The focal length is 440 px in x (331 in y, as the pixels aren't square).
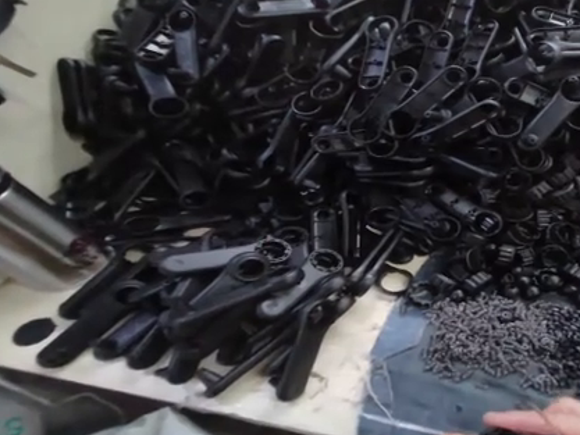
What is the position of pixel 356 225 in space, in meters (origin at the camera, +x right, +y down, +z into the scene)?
(0.065, 0.011, 0.430)

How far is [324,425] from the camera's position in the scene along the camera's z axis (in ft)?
1.109

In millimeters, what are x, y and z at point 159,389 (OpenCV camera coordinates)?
(-86, 170, 401)

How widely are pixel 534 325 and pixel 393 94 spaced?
0.290 m

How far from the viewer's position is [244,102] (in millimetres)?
493

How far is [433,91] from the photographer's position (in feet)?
1.161

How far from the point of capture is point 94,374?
0.425 m

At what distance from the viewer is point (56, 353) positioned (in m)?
0.436

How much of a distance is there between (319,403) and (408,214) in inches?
8.48

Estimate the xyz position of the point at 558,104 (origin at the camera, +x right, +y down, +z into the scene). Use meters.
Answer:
(0.218, -0.128, 0.314)

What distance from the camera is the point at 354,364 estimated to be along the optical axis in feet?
1.192

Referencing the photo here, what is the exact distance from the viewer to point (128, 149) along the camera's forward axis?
53.8 cm

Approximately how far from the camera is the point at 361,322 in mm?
389

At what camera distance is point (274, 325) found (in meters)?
0.376
